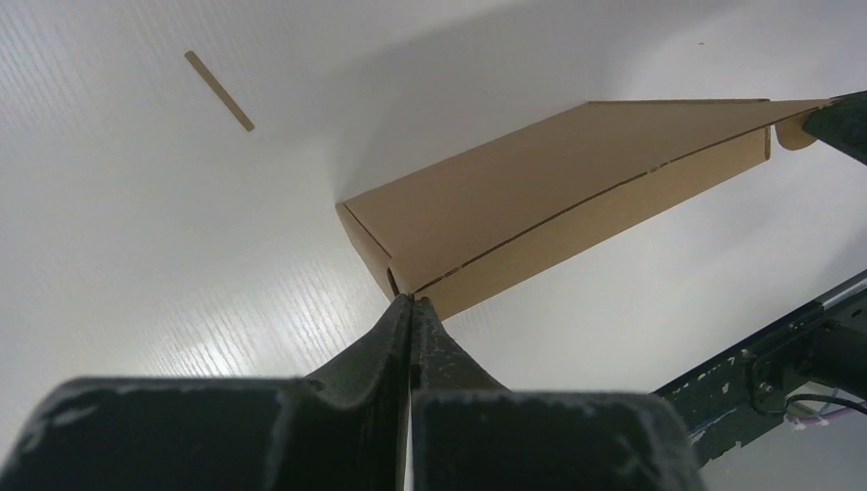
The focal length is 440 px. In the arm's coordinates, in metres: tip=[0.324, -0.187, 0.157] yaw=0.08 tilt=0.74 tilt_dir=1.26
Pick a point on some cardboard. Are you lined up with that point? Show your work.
Cardboard: at (467, 225)
Spot straight below the gripper: (347, 228)
Gap right in the picture: about 0.032 m
Gap up in the picture: about 0.020 m
Picture right, in the arm's axes = (cos(yaw), sin(yaw)) = (cos(0.08), sin(0.08)) = (0.997, 0.080)
Picture up, in the arm's axes = (-sin(yaw), cos(yaw)) = (-0.080, 0.997)
Move = gap right * picture right + gap up * picture up = 0.032 * (0.997, 0.080) + 0.020 * (-0.080, 0.997) = (0.030, 0.022) m
New position = tip + move = (0.324, -0.187) + (0.030, 0.022) = (0.354, -0.165) m
Distance to move = sqrt(0.030^2 + 0.022^2) = 0.037 m
Lined up (within 0.02 m)? 0.037 >= 0.02, so no
